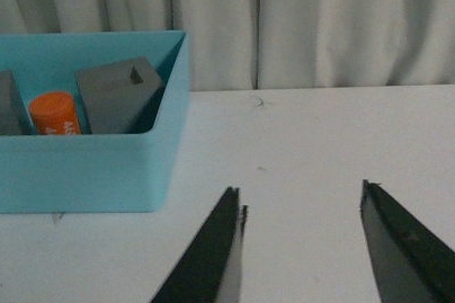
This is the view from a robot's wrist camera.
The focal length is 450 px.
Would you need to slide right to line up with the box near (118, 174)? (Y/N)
N
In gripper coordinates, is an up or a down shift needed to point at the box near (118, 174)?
down
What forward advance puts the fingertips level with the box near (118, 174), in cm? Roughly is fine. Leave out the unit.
25
